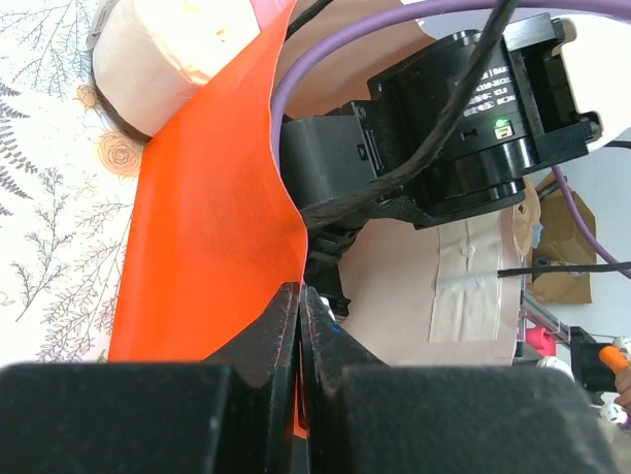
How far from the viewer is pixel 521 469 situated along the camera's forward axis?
2.8 cm

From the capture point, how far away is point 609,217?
7.225 feet

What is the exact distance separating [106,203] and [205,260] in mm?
182

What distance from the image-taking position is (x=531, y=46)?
0.601 ft

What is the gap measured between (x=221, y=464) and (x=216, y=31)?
1.079ft

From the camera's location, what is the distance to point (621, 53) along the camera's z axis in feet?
0.61

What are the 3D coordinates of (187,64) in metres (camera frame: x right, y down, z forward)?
(-0.091, -0.122, 0.284)

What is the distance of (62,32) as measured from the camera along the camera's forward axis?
0.34 m

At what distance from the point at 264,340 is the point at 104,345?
28.5 cm

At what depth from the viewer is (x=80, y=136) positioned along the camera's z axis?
1.102 ft

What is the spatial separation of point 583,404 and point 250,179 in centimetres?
15.6

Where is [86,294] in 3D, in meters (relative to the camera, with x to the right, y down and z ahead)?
(-0.183, 0.046, 0.315)

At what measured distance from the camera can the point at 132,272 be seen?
31.3 centimetres

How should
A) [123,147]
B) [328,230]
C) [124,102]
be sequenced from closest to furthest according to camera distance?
1. [328,230]
2. [124,102]
3. [123,147]

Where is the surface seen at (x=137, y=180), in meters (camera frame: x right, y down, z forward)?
(-0.161, -0.051, 0.361)

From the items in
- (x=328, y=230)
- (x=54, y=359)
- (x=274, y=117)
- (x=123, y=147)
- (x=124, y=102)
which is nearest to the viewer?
(x=274, y=117)

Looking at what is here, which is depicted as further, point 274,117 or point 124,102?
point 124,102

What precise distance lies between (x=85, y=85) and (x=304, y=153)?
0.29 m

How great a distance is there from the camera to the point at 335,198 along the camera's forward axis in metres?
0.17

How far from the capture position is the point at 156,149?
0.34 metres

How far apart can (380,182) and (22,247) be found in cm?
27.3

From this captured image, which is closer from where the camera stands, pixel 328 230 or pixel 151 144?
pixel 328 230

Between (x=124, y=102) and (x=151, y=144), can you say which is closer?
(x=124, y=102)
